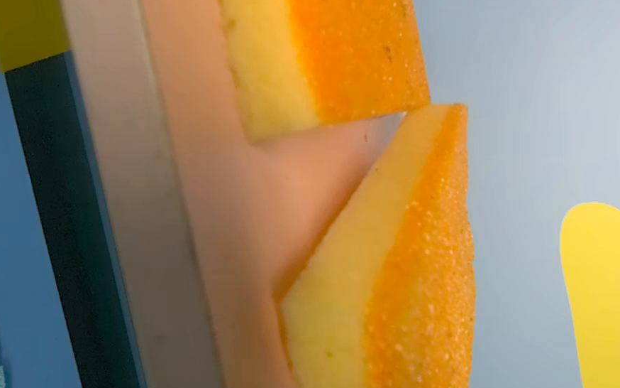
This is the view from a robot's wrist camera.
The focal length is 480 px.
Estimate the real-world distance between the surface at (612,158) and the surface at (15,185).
45 cm.
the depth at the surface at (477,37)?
42 cm.
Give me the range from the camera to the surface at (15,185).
33 cm.
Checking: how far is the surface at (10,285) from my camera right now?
32 cm.
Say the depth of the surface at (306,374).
8 cm.
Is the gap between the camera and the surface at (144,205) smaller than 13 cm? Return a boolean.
True
